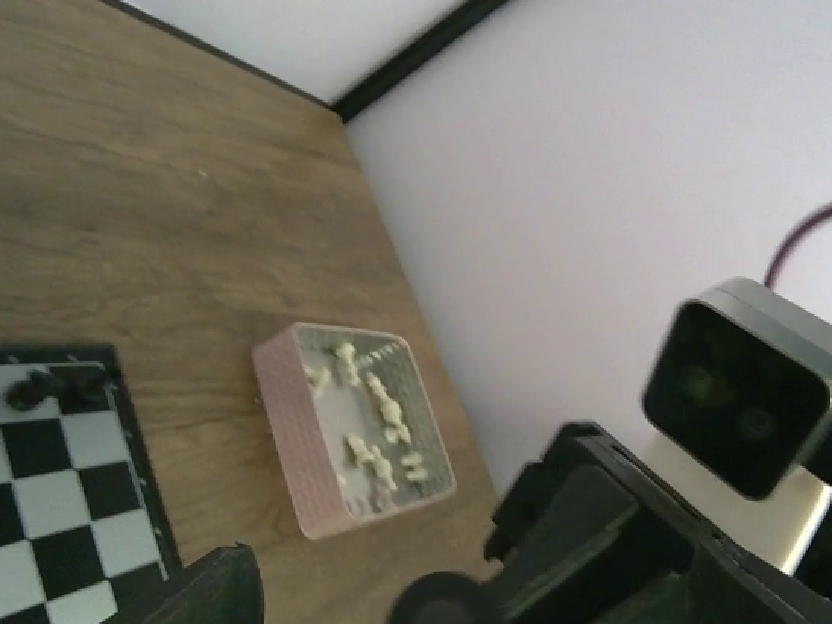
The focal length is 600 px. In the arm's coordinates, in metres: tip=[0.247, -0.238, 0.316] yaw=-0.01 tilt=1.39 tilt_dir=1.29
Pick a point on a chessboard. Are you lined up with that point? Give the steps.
Chessboard: pixel (76, 538)
Going straight down, the gripper lands: left of the picture
Offset right in the picture ~ 0.038 m
Offset up in the picture ~ 0.119 m
Picture right, in the arm's axes = (cos(yaw), sin(yaw)) = (cos(-0.01), sin(-0.01)) = (1.000, -0.010)
Picture up, in the arm's axes = (-sin(yaw), cos(yaw)) = (0.010, 1.000)
Move = offset right * picture right + offset up * picture up = 0.038 * (1.000, -0.010) + 0.119 * (0.010, 1.000) = (0.039, 0.119) m
Target = tip + move = (0.247, -0.238) + (0.039, 0.119) = (0.286, -0.119) m
Length of the move = sqrt(0.039**2 + 0.119**2) = 0.125 m
Lined up (within 0.02 m)? 0.125 >= 0.02, so no
